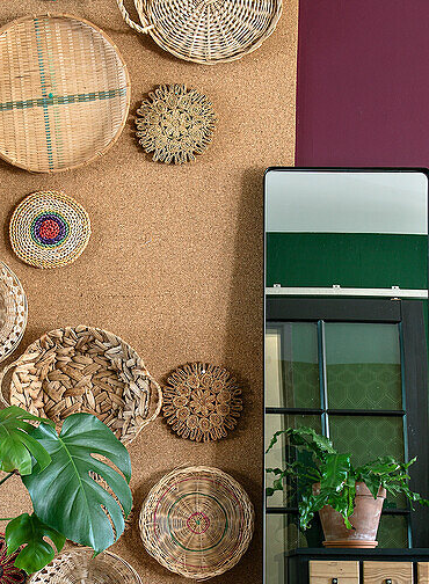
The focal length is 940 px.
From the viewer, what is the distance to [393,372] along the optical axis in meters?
2.52

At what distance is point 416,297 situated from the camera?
258 centimetres

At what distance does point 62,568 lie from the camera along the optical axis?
241 centimetres

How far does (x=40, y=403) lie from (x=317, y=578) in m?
0.85

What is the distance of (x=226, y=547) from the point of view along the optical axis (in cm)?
245

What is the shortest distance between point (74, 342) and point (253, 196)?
626 millimetres

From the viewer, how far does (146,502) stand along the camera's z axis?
8.02 feet

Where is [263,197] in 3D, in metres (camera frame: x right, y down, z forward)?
(0.13, -0.25, 2.59)

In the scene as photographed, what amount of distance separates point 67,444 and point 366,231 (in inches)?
40.4

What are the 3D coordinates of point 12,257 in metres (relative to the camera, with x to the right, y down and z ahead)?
(-0.55, -0.09, 2.53)

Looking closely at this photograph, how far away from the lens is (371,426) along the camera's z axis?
2487mm

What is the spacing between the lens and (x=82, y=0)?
2.63m

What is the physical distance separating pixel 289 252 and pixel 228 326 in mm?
251

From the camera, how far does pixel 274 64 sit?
267cm

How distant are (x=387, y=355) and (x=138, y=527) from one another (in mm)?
800

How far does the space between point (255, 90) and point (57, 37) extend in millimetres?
549

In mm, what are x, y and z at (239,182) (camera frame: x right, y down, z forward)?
(64, -291, 2615)

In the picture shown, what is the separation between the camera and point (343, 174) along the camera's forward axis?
2.61 m
